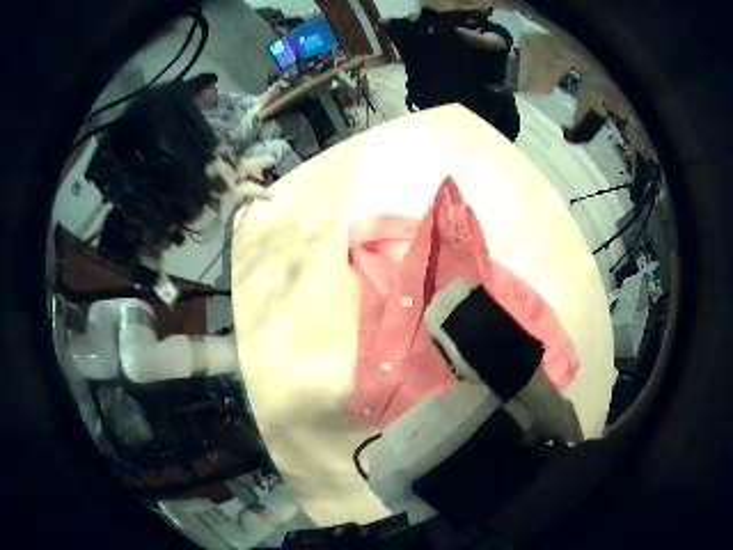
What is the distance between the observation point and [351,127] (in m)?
1.591

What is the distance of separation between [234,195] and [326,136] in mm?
1962

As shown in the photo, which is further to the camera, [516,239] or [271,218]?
[271,218]

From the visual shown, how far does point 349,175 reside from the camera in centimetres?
34.5

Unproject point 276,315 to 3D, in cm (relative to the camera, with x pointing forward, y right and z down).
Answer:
(31.5, -16.8, 8.9)

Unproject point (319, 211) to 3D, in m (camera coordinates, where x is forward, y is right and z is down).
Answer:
(0.344, -0.086, -0.121)

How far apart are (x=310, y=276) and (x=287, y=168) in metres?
1.040

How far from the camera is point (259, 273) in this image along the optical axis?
36.0 centimetres

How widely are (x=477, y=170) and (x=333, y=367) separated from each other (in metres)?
0.426

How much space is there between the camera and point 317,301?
0.957 feet

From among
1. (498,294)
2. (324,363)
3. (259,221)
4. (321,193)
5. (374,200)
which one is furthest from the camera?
(259,221)

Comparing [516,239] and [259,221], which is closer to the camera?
[516,239]

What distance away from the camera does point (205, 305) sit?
1275 mm

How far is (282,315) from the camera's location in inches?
12.20

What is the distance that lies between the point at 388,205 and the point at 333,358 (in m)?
0.275

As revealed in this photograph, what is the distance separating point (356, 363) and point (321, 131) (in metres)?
2.040

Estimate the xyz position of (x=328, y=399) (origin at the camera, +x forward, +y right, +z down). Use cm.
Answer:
(24.0, -5.3, 21.3)

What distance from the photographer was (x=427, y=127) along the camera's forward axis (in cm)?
31.5

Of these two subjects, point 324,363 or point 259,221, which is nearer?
point 324,363

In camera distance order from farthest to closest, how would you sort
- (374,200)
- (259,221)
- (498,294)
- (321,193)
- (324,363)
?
(259,221) > (321,193) > (374,200) > (324,363) > (498,294)

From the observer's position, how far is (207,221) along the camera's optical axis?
4.828 feet

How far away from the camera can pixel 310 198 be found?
14.38 inches

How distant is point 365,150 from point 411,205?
0.200 metres
